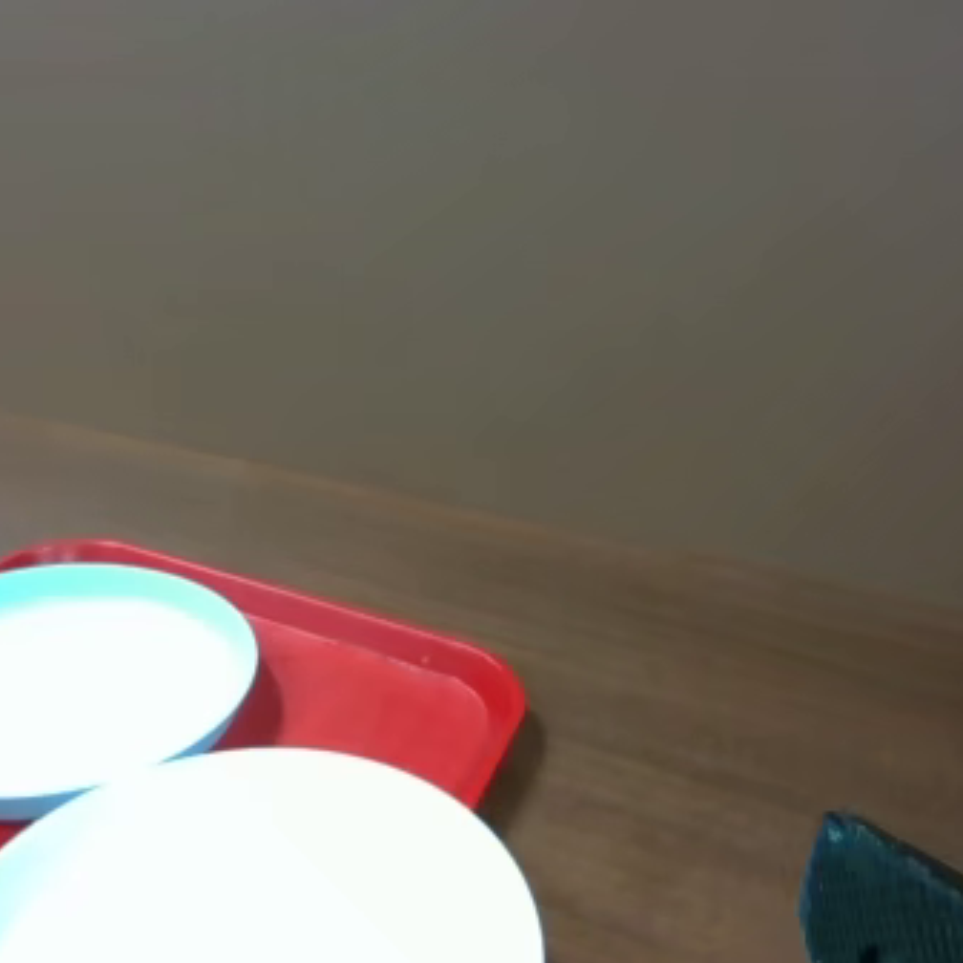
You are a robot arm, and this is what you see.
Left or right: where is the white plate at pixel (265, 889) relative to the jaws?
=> Left.
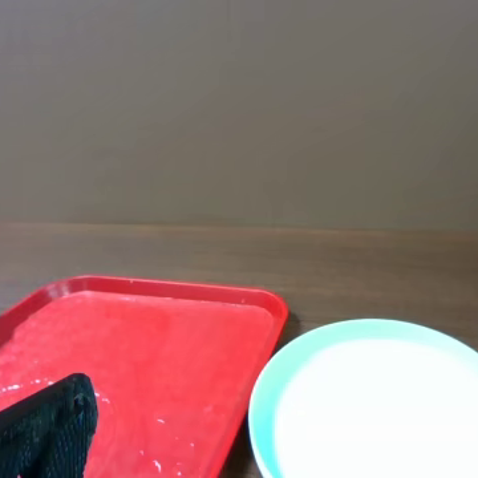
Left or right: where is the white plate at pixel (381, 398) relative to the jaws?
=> Right.
